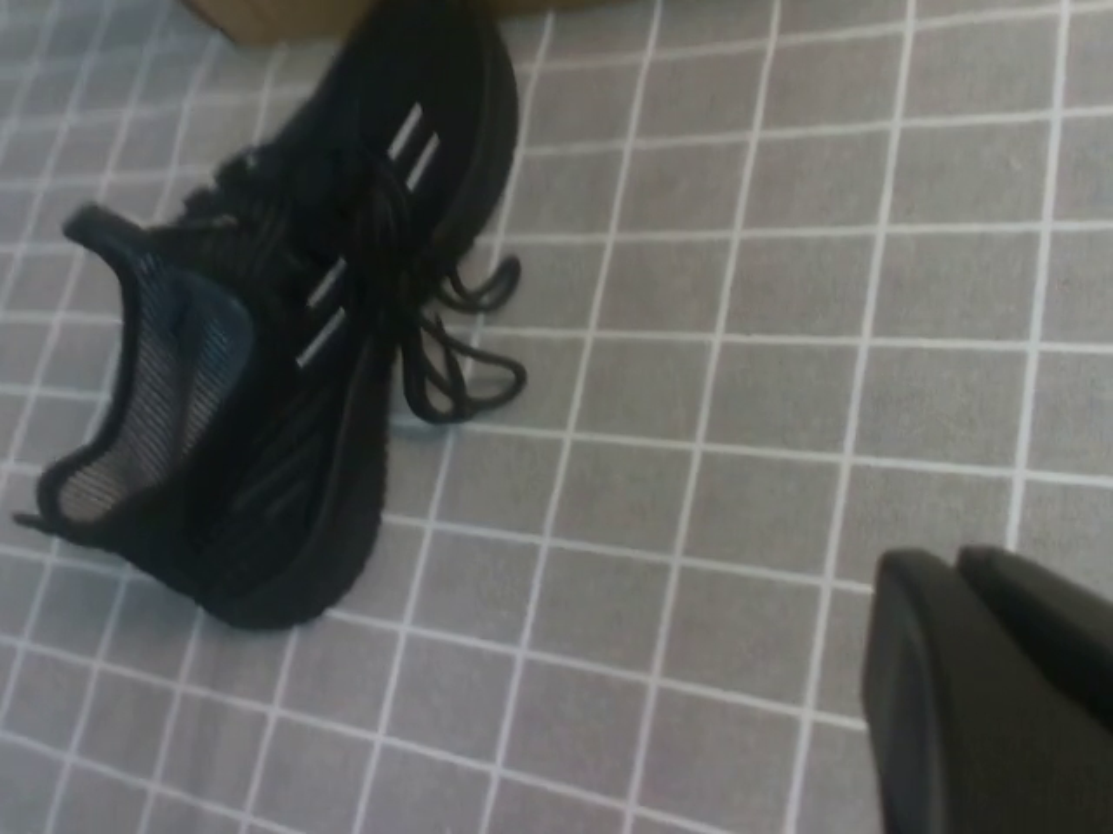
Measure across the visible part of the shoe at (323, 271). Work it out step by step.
True size ≈ 24.4 cm
Edge pixels: (87, 545), (509, 57)
Size in pixels = √((509 - 87)² + (545 - 57)²) = 645 px
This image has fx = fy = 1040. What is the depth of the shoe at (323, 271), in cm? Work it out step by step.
Depth = focal length × true size / size in pixels = 1040 × 24.4 / 645 = 39.3 cm
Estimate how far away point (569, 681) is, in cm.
34.3
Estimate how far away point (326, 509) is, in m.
0.37
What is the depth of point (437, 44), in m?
0.41
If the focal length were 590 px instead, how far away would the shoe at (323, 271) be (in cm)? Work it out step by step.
Depth = focal length × true size / size in pixels = 590 × 24.4 / 645 = 22.3 cm
